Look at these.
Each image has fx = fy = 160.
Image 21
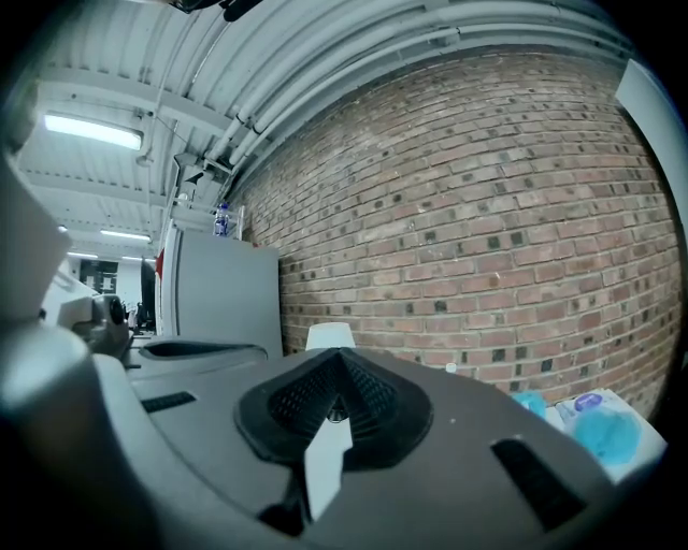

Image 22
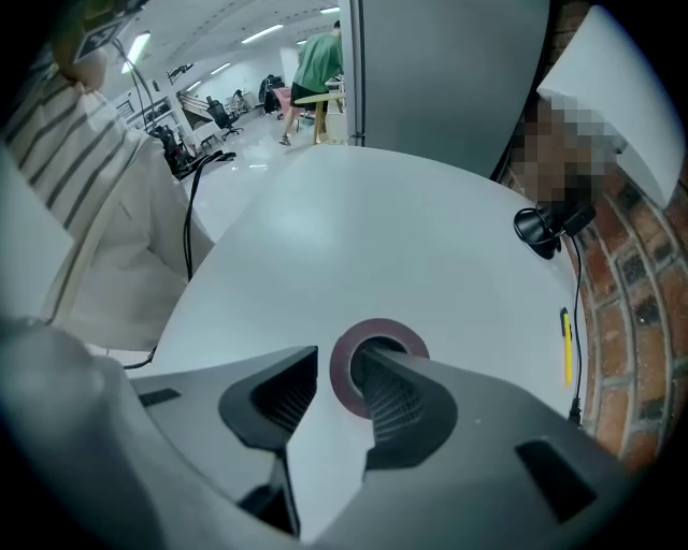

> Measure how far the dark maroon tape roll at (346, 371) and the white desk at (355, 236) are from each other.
Somewhere around 138mm.
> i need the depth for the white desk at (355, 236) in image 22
About 186mm from the camera.
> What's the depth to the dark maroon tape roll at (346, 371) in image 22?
Close to 98mm.
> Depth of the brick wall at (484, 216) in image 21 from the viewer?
Close to 407mm.
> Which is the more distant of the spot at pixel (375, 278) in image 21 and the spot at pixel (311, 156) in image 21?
The spot at pixel (311, 156) in image 21 is further away.
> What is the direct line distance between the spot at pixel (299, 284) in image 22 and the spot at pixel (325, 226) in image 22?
About 79mm apart.
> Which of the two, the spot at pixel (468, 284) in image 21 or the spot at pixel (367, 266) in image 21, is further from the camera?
That would be the spot at pixel (367, 266) in image 21.
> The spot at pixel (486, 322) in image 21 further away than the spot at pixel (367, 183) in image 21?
No.
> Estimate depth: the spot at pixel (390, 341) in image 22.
That's 104mm.
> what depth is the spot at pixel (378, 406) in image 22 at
78mm from the camera.
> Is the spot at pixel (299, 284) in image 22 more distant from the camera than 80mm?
Yes.
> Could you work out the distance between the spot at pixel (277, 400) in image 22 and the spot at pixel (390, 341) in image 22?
Around 78mm, point to point.
